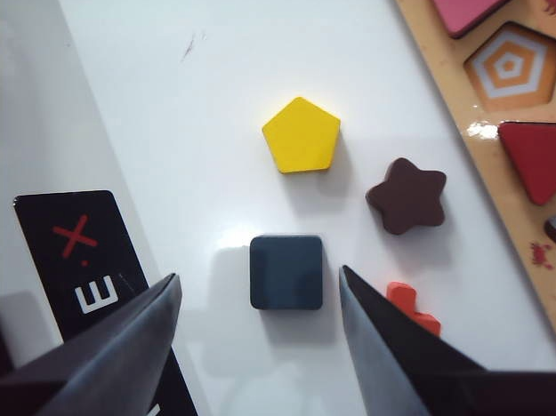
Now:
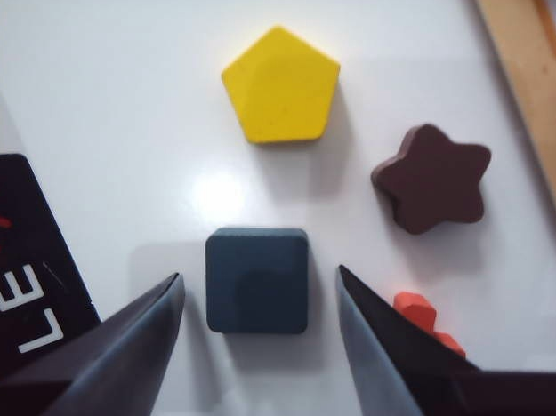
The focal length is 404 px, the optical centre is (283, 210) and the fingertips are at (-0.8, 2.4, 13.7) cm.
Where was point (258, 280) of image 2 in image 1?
[287, 268]
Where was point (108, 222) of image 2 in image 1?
[181, 234]
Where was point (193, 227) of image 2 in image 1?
[243, 236]
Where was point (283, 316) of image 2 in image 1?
[304, 293]
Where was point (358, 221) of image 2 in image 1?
[357, 228]
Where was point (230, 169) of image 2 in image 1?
[268, 193]
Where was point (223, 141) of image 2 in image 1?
[263, 174]
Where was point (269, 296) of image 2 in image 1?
[294, 279]
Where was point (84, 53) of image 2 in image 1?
[168, 116]
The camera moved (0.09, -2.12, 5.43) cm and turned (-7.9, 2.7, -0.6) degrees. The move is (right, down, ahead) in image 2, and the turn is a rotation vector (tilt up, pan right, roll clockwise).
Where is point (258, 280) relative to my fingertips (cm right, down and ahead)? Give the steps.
Match in image 1: (287, 268)
Lens distortion: small
Without the rotation = (287, 268) rotated by (7.9, -2.7, 0.6) degrees = (268, 212)
Shift in y = 212 - 280 = -68 px
Pixels from centre = 212 - 210 = 2 px
Depth = (focal length * move down - pixels from centre * move ahead) / shift = (404 * (-2.12) - 2 * 5.43) / (-68) = (-856.48 - 10.86) / (-68) = -867.34 / (-68) = 12.8 cm
Right of the camera = (x - centre x) * depth / focal length = (258 - 283) * 12.8 / 404 = -0.8 cm
Down from the camera = (y - centre y) * depth / focal length = (280 - 210) * 12.8 / 404 = 2.2 cm
Offset = (right, down, depth) - fingertips = (-0.8, 2.2, 12.8) - (-0.8, 2.4, 13.7) = (0.0, -0.2, -0.9) cm
If I closed now, would that point be between the fingertips? yes
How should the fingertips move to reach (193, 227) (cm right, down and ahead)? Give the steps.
Match in image 1: (243, 236)
Lens distortion: small
Without the rotation = (243, 236) rotated by (7.9, -2.7, 0.6) degrees = (224, 180)
Shift in y = 180 - 227 = -47 px
Pixels from centre = 180 - 210 = -30 px
Depth = (focal length * move down - pixels from centre * move ahead) / shift = (404 * (-2.12) - (-30) * 5.43) / (-47) = (-856.48 - (-162.9)) / (-47) = -693.58 / (-47) = 14.8 cm
Right of the camera = (x - centre x) * depth / focal length = (193 - 283) * 14.8 / 404 = -3.3 cm
Down from the camera = (y - centre y) * depth / focal length = (227 - 210) * 14.8 / 404 = 0.6 cm
Offset = (right, down, depth) - fingertips = (-3.3, 0.6, 14.8) - (-0.8, 2.4, 13.7) = (-2.5, -1.8, 1.1) cm
If I closed now, would that point be between the fingertips? no
